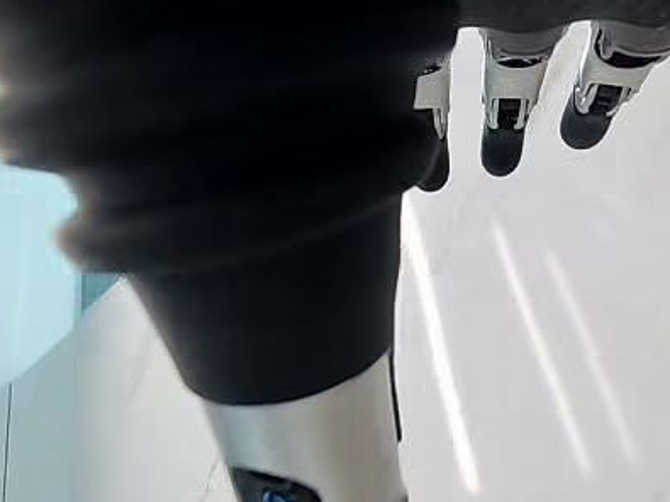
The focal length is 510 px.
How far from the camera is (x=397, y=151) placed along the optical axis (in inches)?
2.44

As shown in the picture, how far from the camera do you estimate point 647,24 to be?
98mm

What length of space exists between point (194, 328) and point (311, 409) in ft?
0.06

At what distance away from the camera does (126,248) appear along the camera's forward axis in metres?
0.06

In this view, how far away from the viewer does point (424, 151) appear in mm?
65

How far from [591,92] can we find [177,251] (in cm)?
14.6

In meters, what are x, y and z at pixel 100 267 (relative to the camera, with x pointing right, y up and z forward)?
(-0.028, -0.002, 0.064)

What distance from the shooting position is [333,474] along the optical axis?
0.07m

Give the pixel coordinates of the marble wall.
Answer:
(535, 360)

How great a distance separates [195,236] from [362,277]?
0.02 meters

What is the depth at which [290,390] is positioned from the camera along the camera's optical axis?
0.06 meters

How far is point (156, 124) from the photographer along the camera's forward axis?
5.2 centimetres

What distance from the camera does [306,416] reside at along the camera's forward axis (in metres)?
0.07

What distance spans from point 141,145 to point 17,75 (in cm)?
1.3

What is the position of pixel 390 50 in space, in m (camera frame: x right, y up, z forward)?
(0.006, 0.022, 0.058)
